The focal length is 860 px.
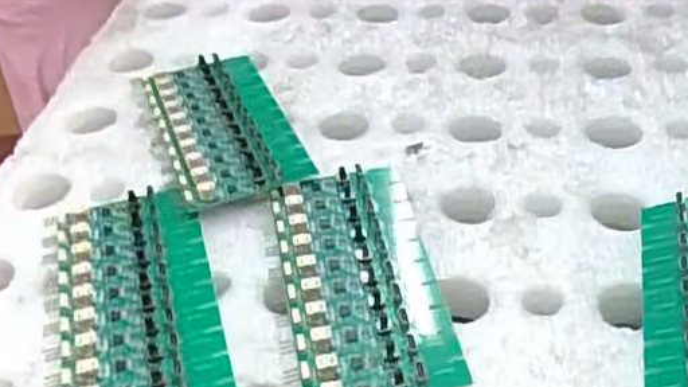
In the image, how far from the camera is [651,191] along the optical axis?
39.0 cm

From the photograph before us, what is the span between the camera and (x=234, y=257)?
384 mm

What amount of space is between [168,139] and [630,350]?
0.249 meters

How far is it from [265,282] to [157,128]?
0.426 ft

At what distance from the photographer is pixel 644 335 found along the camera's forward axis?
0.325 metres

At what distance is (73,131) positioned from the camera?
1.578ft

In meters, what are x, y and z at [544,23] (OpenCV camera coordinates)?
(0.122, -0.104, 0.519)

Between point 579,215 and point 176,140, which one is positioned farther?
point 176,140

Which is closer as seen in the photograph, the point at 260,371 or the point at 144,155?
the point at 260,371

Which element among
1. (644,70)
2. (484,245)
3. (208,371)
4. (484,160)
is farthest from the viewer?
(644,70)

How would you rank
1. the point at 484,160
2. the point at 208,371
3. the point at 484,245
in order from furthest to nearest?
the point at 484,160 > the point at 484,245 > the point at 208,371

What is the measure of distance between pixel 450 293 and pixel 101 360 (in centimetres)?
14.1

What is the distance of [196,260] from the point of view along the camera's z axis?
382 millimetres

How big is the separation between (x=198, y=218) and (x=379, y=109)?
0.121 m

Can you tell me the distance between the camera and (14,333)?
36.9 cm

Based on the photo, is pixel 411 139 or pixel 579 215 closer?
pixel 579 215

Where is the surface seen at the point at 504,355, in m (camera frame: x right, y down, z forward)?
(0.062, 0.063, 0.326)

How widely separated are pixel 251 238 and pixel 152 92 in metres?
0.137

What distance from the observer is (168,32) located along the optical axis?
55.4 centimetres

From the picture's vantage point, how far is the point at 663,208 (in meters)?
0.372

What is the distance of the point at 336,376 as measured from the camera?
1.056ft

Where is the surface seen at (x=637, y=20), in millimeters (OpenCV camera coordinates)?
(178, -105, 511)

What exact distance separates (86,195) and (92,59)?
0.128 m
